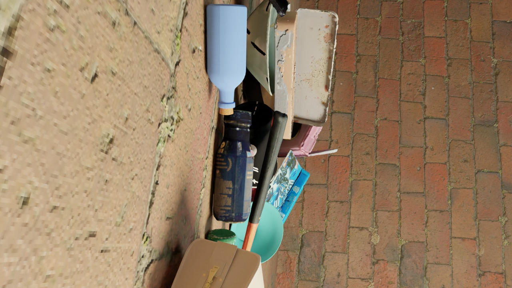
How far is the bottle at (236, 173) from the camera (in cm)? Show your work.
Edges: (238, 110), (230, 223)
Actual size: about 16.3 cm
Size in the image = sqrt((238 - 230)^2 + (223 - 110)^2) = 113 px
Focal length: about 370 px
Distance = focal length * actual size / size in the image = 370 * 16.3 / 113 = 53.4 cm
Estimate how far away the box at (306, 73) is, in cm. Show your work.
Edges: (303, 9), (290, 138)
Actual size: about 22.4 cm
Size in the image = sqrt((303 - 290)^2 + (138 - 9)^2) = 130 px
Distance = focal length * actual size / size in the image = 370 * 22.4 / 130 = 63.8 cm
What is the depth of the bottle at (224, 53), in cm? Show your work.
Edges: (227, 4), (227, 115)
Actual size: about 13.7 cm
Size in the image = 115 - 4 = 111 px
Distance = focal length * actual size / size in the image = 370 * 13.7 / 111 = 45.7 cm
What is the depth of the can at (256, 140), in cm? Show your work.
Edges: (238, 105), (256, 186)
Actual size: about 14.4 cm
Size in the image = sqrt((256 - 238)^2 + (186 - 105)^2) = 83 px
Distance = focal length * actual size / size in the image = 370 * 14.4 / 83 = 64.2 cm
